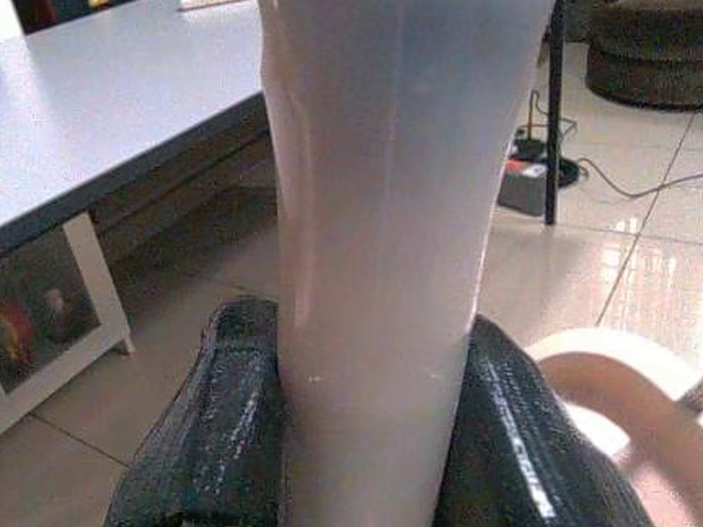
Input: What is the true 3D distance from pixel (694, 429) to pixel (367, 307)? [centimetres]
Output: 51.7 centimetres
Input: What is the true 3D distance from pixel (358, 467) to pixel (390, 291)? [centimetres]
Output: 2.2 centimetres
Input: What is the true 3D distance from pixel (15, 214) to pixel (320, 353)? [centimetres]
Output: 39.9 centimetres
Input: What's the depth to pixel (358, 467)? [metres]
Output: Maybe 0.072 metres.
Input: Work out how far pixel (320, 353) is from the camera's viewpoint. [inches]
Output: 2.6 inches, roughly.
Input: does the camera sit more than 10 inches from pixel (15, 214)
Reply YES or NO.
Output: YES
